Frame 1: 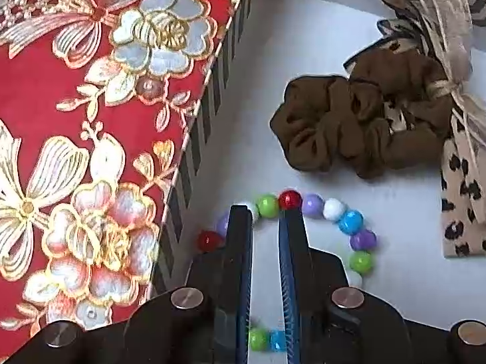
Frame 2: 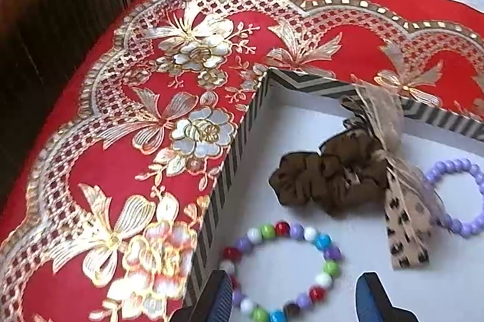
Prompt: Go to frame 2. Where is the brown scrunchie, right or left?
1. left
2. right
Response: 2

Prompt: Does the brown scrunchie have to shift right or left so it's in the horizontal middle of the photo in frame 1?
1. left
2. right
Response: 1

